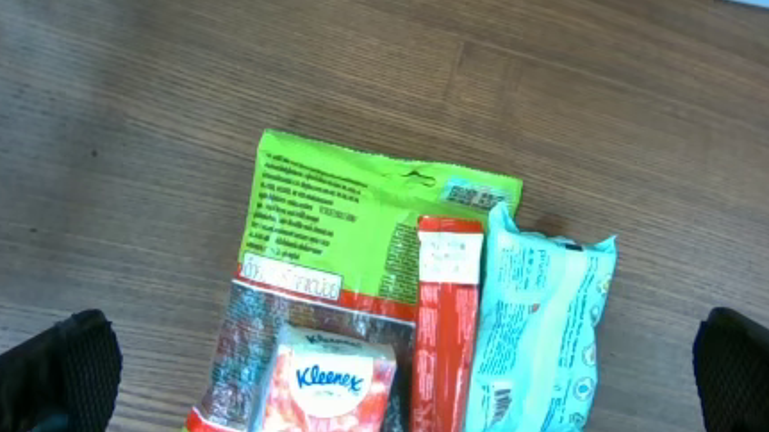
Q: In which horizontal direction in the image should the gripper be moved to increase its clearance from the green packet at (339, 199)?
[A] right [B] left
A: A
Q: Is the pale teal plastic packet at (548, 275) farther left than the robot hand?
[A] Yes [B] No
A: B
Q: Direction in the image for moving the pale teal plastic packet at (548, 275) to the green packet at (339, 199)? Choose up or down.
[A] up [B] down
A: A
